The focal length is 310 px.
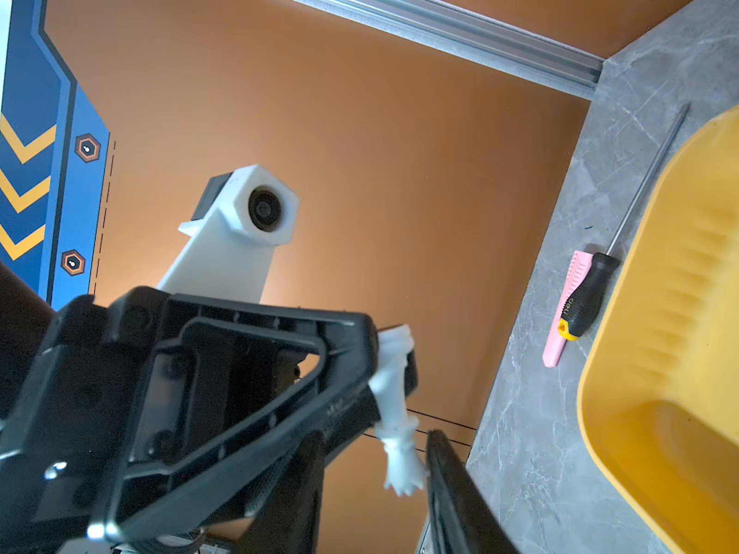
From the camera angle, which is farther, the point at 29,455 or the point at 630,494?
the point at 630,494

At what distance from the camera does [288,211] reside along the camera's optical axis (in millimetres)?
166

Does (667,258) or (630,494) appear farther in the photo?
(667,258)

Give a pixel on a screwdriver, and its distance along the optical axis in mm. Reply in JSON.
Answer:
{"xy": [586, 294], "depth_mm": 340}

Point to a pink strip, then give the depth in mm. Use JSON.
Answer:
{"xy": [554, 346], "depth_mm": 388}

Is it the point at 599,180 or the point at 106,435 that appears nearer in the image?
the point at 106,435

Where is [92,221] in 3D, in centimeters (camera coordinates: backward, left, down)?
(-57.5, 50.7, -9.6)

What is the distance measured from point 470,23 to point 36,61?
73.1 centimetres

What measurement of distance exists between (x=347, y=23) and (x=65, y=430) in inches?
23.84

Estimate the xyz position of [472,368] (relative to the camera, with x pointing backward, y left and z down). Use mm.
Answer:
(-598, -198, 163)

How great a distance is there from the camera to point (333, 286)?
1.927 ft

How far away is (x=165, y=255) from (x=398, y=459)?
2.096ft

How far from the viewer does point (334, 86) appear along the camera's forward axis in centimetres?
52.7

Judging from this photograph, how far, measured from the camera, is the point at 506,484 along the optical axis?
1.405 feet

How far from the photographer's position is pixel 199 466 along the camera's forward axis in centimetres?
8.6

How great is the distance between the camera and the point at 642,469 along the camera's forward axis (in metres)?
0.219

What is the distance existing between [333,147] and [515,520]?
576 millimetres

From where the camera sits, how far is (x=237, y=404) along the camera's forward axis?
114 mm

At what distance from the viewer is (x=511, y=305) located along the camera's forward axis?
1.867ft
